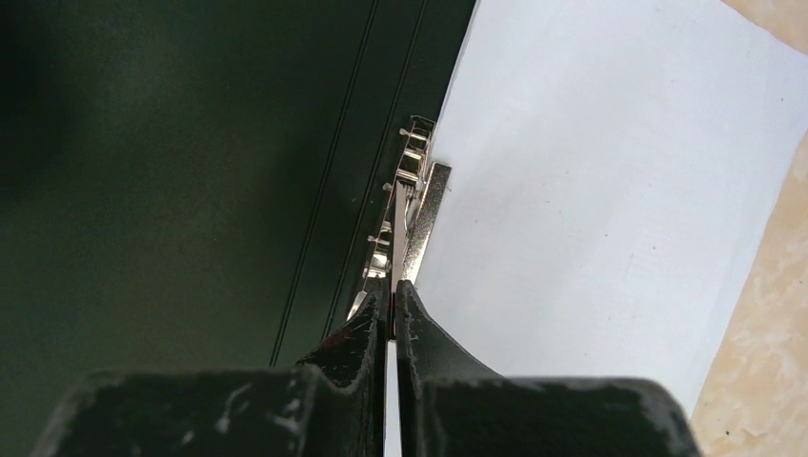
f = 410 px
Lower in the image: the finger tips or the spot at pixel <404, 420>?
the spot at pixel <404, 420>
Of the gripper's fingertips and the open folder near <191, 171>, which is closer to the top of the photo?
the open folder near <191, 171>
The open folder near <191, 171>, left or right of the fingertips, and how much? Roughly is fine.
left 80 millimetres
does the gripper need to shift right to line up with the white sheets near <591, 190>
yep
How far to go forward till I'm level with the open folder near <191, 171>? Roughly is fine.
42 millimetres
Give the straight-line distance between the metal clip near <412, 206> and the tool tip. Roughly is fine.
49 millimetres
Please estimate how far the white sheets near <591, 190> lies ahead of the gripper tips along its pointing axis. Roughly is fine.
70 millimetres
